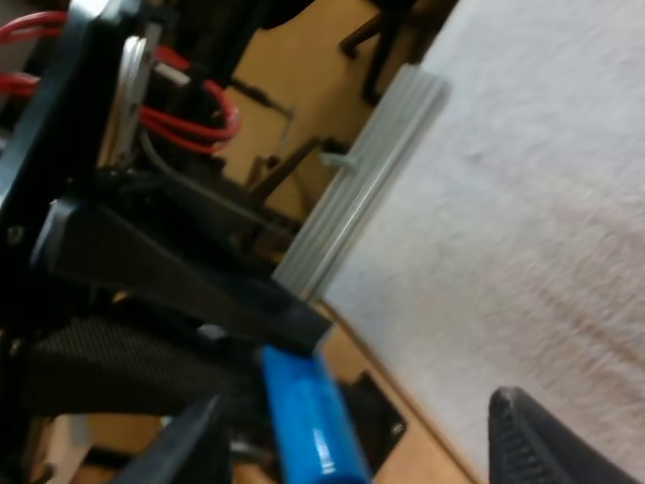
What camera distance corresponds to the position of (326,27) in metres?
2.413

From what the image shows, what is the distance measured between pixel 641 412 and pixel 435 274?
0.709ft

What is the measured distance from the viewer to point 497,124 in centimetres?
58.6

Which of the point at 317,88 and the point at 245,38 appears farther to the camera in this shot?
the point at 317,88

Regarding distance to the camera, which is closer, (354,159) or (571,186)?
(571,186)

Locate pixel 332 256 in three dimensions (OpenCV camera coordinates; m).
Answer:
(0.011, 0.015, 0.690)

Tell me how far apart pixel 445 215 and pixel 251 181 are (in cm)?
183.0

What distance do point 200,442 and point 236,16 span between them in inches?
43.60

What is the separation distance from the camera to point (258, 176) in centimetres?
234.4

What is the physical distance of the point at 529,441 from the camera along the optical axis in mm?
93

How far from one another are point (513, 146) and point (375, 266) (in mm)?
173

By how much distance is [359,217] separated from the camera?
68.5cm

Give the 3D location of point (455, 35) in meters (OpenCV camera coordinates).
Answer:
(0.140, -0.216, 0.689)

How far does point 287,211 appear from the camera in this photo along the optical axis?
2.109 metres

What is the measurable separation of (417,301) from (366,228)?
0.127m

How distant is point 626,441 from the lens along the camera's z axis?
38.5 cm

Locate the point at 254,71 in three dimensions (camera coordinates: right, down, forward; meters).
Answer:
(-0.287, -0.721, 2.770)

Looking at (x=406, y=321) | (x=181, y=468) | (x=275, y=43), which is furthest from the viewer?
(x=275, y=43)

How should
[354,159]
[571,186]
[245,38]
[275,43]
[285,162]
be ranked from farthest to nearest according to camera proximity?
[275,43], [285,162], [245,38], [354,159], [571,186]

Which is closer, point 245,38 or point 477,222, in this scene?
point 477,222

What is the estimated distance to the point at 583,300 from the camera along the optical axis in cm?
44.6

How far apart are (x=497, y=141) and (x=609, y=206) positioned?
0.454 ft

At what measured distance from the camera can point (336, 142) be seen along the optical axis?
2035 mm
